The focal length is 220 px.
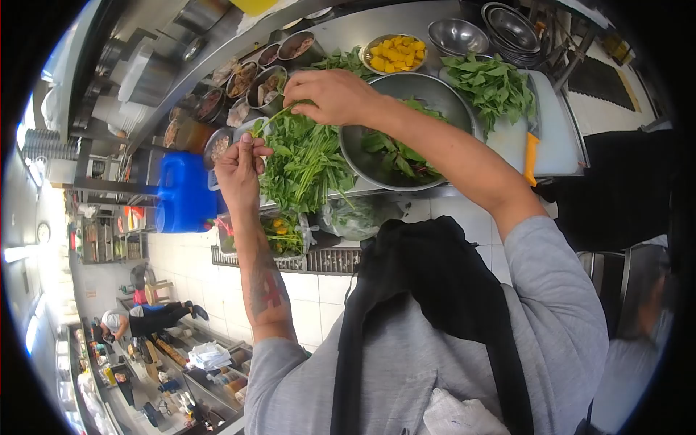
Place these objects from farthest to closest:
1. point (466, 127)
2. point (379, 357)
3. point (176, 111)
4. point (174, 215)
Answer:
point (176, 111)
point (174, 215)
point (466, 127)
point (379, 357)

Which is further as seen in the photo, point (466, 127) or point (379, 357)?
point (466, 127)

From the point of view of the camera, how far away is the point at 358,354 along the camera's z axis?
22.2 cm

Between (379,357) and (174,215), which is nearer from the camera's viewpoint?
(379,357)

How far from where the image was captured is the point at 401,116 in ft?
0.849

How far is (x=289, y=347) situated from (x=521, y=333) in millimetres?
327

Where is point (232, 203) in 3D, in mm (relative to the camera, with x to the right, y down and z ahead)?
(-171, -33, 301)

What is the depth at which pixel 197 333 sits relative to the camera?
7.129 ft

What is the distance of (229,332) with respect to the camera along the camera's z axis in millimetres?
2076

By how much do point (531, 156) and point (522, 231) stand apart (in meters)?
0.388

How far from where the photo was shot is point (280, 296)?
15.29 inches

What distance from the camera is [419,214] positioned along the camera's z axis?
52.58 inches

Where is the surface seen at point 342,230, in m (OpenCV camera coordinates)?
(-0.022, 0.027, 1.076)

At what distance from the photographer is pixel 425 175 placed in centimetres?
50.4

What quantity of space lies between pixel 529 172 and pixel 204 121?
1.123 m

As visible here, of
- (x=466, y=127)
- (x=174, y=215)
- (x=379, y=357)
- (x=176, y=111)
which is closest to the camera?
(x=379, y=357)

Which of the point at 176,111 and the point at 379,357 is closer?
the point at 379,357

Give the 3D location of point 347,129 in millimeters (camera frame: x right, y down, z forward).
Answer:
(2, -255, 553)

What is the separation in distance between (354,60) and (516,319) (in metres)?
0.801

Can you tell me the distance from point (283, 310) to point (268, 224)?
902 millimetres

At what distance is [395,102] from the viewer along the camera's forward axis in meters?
0.262

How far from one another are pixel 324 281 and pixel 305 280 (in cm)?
17.5

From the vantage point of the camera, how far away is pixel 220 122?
73.0 centimetres
